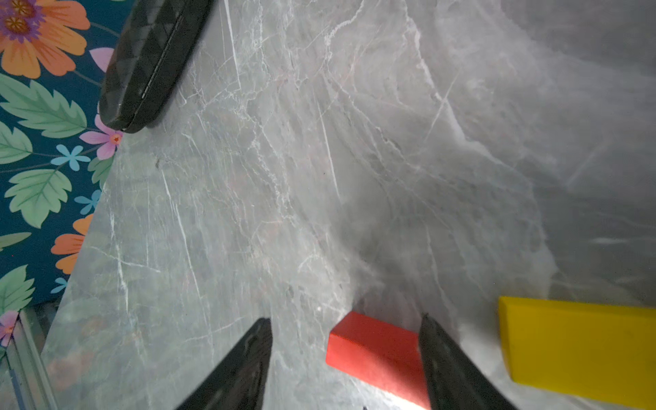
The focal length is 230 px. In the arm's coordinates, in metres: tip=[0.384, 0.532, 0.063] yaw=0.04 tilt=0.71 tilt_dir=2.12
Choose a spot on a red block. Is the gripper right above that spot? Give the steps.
Red block: at (372, 349)
Where the gripper would land: (367, 303)
Offset right in the image: about 0.010 m
Offset up in the image: about -0.011 m
Image right, in the arm's axes = (cos(yaw), sin(yaw)) = (cos(0.04), sin(0.04)) = (0.999, 0.040)
Image up, in the arm's axes = (-sin(yaw), cos(yaw)) = (-0.040, 0.999)
Move = offset right * image right + offset up * image up = 0.010 * (0.999, 0.040) + (-0.011) * (-0.040, 0.999) = (0.010, -0.011) m
Target = tip + move = (0.384, 0.532) + (0.010, -0.011) = (0.394, 0.521) m
Length of the move = sqrt(0.010^2 + (-0.011)^2) = 0.015 m
Lined up (within 0.02 m)? 0.015 < 0.02, so yes
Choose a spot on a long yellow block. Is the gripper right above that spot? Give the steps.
Long yellow block: at (582, 349)
Where the gripper would land: (367, 303)
Offset right in the image: about 0.090 m
Offset up in the image: about -0.004 m
Image right, in the arm's axes = (cos(yaw), sin(yaw)) = (cos(0.04), sin(0.04)) = (0.999, 0.040)
Image up, in the arm's axes = (-sin(yaw), cos(yaw)) = (-0.040, 0.999)
Move = offset right * image right + offset up * image up = 0.090 * (0.999, 0.040) + (-0.004) * (-0.040, 0.999) = (0.090, 0.000) m
Target = tip + move = (0.384, 0.532) + (0.090, 0.000) = (0.474, 0.532) m
Length of the move = sqrt(0.090^2 + 0.000^2) = 0.090 m
Lined up (within 0.02 m)? 0.090 >= 0.02, so no
